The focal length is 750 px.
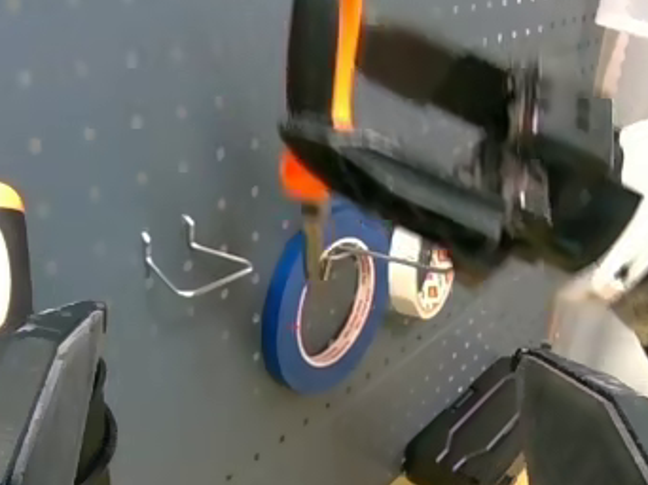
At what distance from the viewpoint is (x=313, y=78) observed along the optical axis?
285mm

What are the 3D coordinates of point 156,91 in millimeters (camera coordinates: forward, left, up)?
(316, 71, 63)

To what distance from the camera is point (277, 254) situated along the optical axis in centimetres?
39.7

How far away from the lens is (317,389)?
17.12 inches

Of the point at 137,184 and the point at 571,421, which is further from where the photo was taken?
the point at 137,184

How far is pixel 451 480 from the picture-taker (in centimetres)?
59.1

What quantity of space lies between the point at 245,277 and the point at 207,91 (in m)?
0.095

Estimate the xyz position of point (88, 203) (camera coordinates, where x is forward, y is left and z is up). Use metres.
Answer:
(0.296, 0.095, 0.015)

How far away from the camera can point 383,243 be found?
46.8 centimetres

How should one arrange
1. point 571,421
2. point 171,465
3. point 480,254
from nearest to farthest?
point 571,421
point 480,254
point 171,465

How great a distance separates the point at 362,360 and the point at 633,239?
248 millimetres

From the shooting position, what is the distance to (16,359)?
0.096 m

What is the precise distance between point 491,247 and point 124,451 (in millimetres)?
188

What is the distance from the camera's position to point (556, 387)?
113mm

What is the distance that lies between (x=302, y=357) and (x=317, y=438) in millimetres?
75

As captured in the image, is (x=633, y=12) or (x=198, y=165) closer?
(x=198, y=165)

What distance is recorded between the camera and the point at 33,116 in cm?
27.2

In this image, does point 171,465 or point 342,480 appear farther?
point 342,480

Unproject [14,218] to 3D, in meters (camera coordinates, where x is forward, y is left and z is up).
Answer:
(0.238, 0.101, 0.008)

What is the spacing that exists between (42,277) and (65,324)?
0.190 meters

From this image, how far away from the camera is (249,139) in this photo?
1.197 feet

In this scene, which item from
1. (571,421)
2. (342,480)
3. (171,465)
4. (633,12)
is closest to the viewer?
(571,421)

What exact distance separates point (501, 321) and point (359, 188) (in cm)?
41.7
